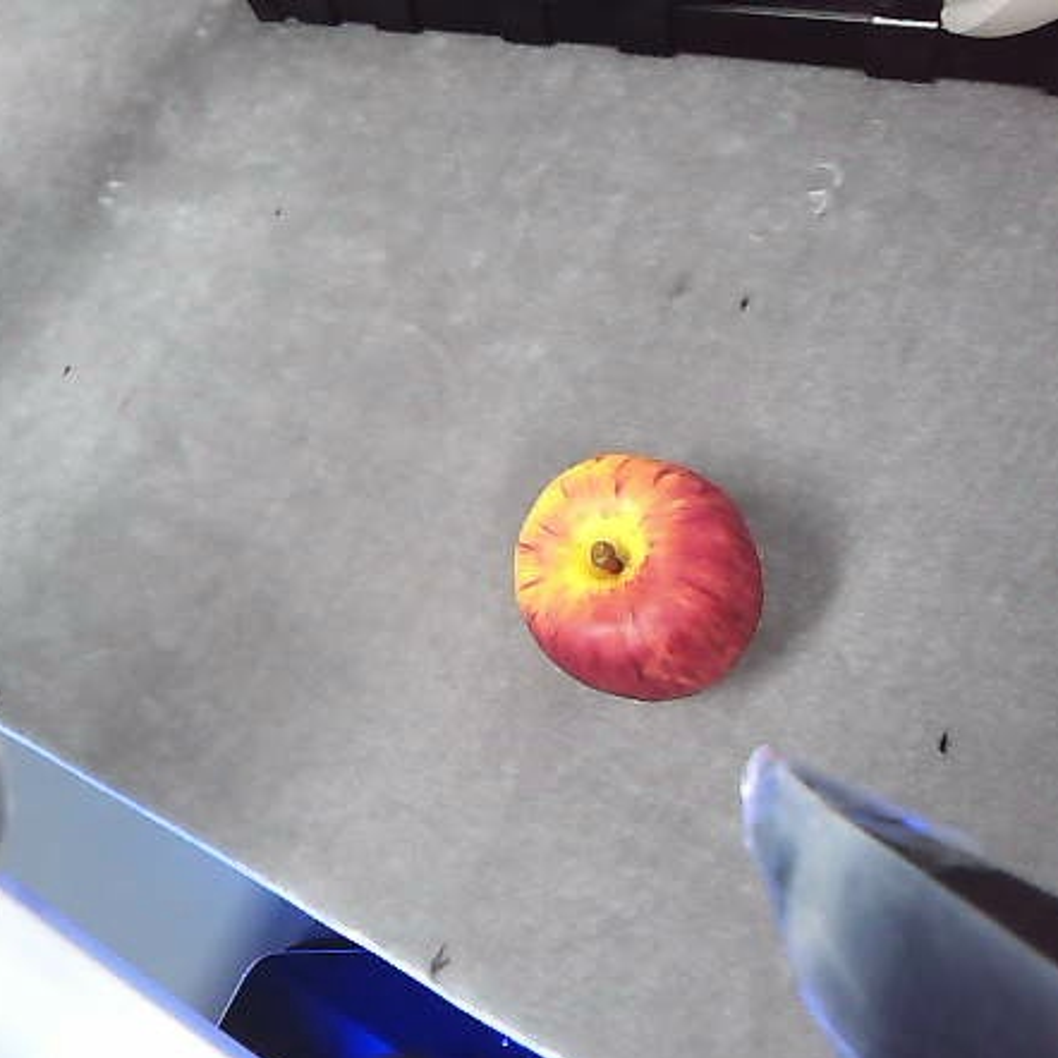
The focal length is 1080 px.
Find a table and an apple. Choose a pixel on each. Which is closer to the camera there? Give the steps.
Table: at (199, 360), depth ≈ 47.4 cm
Apple: at (640, 578), depth ≈ 29.7 cm
Compare the depths: 29.7 < 47.4
Closer: apple
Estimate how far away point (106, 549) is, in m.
0.454
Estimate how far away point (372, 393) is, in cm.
43.1
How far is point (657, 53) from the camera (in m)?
0.438
